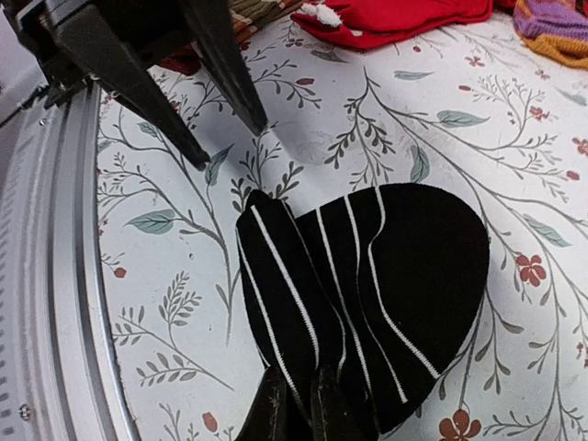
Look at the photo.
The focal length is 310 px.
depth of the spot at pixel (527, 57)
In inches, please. about 6.6in
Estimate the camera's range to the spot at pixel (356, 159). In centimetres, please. about 14.9cm
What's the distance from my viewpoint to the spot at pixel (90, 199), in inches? about 6.9in
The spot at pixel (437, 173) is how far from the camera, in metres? about 0.137m
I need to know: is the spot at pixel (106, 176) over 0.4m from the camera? nope
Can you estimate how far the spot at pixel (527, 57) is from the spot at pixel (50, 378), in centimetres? about 37.5cm
